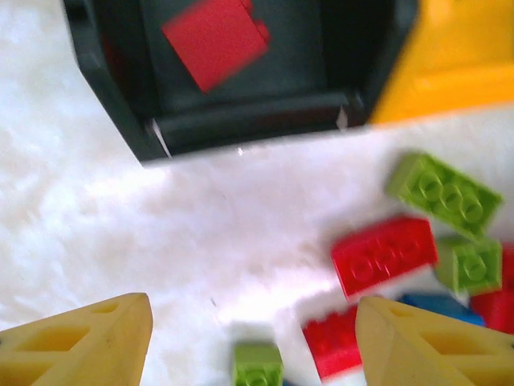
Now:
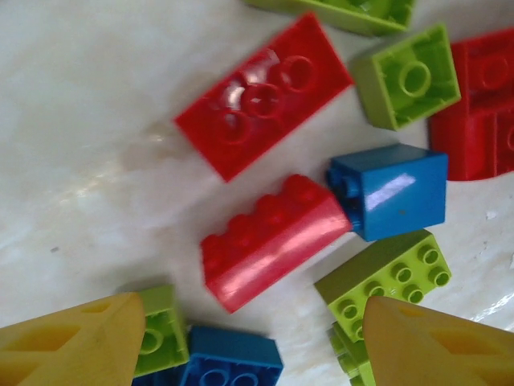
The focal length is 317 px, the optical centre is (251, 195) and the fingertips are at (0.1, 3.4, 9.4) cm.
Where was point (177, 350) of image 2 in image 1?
out of view
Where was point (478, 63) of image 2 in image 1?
out of view
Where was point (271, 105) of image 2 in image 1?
[386, 261]
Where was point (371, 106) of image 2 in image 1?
[442, 273]
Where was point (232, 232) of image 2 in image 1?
[329, 324]
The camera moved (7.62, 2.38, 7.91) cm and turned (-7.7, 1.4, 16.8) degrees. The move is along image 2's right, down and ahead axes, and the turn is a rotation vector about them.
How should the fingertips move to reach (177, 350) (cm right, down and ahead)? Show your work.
In image 1: out of view, so can't triangulate
Depth by eye ≈ 14.4 cm
Right of the camera = (x − centre x) × depth ÷ focal length = (177 − 251) × 14.4 ÷ 317 = -3.4 cm
Down from the camera = (y − centre y) × depth ÷ focal length = (350 − 195) × 14.4 ÷ 317 = 7.0 cm
Offset = (right, down, depth) − fingertips = (-3.4, 7.0, 14.4) − (0.1, 3.4, 9.4) = (-3.5, 3.6, 5.0) cm
Between the fingers? no
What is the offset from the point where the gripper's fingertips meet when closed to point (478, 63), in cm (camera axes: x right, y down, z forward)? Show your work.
In image 1: out of view, so can't triangulate
Depth by eye ≈ 13.0 cm
Right of the camera = (x − centre x) × depth ÷ focal length = (478 − 251) × 13.0 ÷ 317 = 9.3 cm
Down from the camera = (y − centre y) × depth ÷ focal length = (63 − 195) × 13.0 ÷ 317 = -5.4 cm
Offset = (right, down, depth) − fingertips = (9.3, -5.4, 13.0) − (0.1, 3.4, 9.4) = (9.2, -8.8, 3.6) cm
Between the fingers? no
